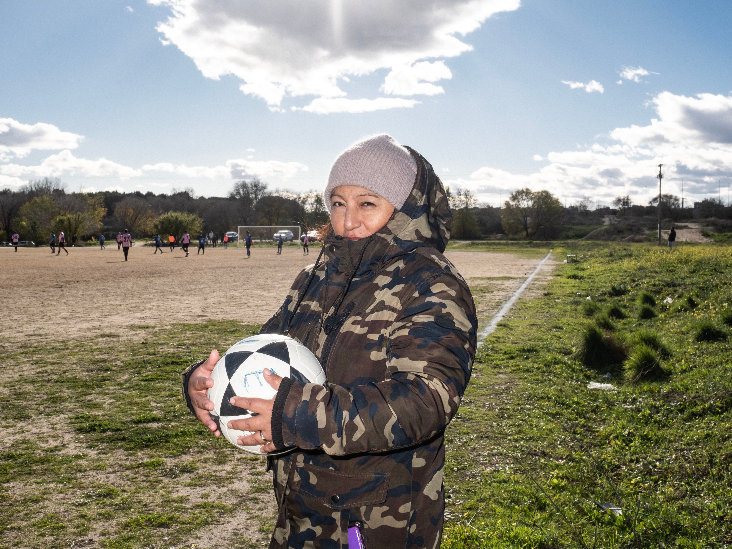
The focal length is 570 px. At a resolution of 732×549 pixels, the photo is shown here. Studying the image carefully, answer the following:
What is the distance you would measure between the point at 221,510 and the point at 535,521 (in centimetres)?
229

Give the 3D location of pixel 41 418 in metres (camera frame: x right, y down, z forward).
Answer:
(-3.48, 1.55, 6.17)

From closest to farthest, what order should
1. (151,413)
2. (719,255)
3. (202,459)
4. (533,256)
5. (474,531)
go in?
(474,531)
(202,459)
(151,413)
(719,255)
(533,256)

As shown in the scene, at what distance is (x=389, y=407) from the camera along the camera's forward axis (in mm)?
1395

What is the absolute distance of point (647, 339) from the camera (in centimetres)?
877

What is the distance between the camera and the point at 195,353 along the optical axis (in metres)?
9.36

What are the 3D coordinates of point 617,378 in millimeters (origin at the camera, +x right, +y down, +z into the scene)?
(3508, 1454, 7888)

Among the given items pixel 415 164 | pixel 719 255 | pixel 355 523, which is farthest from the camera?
pixel 719 255

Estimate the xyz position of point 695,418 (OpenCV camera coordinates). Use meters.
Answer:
(3.46, 1.51, 5.94)

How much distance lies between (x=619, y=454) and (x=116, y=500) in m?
4.31

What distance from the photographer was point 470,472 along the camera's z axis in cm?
490

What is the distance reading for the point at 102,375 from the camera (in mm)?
7968

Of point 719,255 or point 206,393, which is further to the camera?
point 719,255

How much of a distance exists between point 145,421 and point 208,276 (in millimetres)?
19693

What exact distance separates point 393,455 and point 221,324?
36.1 feet

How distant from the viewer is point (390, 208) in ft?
6.87

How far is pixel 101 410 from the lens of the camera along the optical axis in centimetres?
643

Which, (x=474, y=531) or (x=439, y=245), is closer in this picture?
(x=439, y=245)

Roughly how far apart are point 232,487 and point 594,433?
360 centimetres

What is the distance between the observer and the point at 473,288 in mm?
19835

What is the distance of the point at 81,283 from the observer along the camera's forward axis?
21.1 m

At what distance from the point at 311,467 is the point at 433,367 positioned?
0.64 metres
